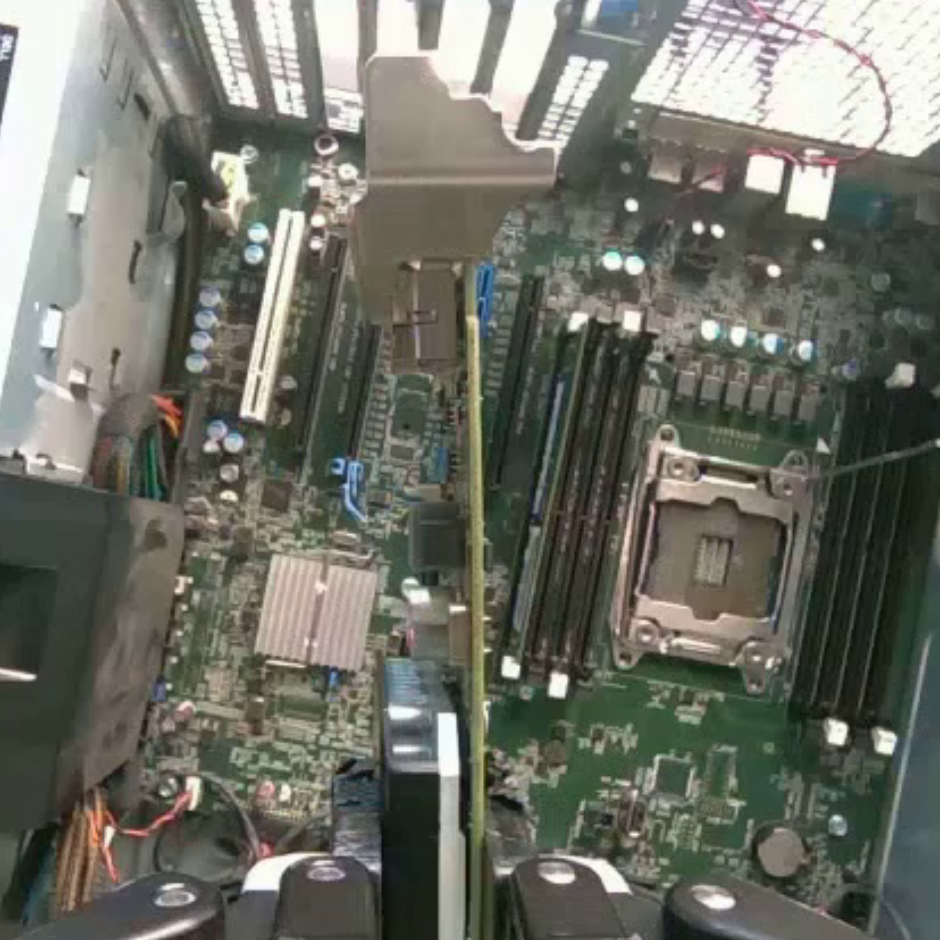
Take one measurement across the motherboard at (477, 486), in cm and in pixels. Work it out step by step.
Real size ≈ 30.9 cm
Opposite edges: (180, 439), (920, 558)
Apparent size = √((920 - 180)² + (558 - 439)²) = 750 px
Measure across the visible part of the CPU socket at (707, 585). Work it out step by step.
Real size ≈ 8.4 cm
Opposite edges: (693, 659), (733, 461)
Apparent size = √((733 - 693)² + (659 - 461)²) = 202 px
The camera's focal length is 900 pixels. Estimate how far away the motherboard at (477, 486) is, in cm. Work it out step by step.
Depth = focal length · real size / apparent size = 900 · 30.9 / 750 = 37.1 cm
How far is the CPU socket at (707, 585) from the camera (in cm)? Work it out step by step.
Depth = focal length · real size / apparent size = 900 · 8.4 / 202 = 37.4 cm
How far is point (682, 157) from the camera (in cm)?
36.8
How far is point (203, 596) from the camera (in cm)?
36.9
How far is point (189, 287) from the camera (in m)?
0.369
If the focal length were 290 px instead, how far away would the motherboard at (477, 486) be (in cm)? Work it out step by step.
Depth = focal length · real size / apparent size = 290 · 30.9 / 750 = 11.9 cm
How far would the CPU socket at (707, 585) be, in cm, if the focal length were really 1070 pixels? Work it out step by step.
Depth = focal length · real size / apparent size = 1070 · 8.4 / 202 = 44.5 cm
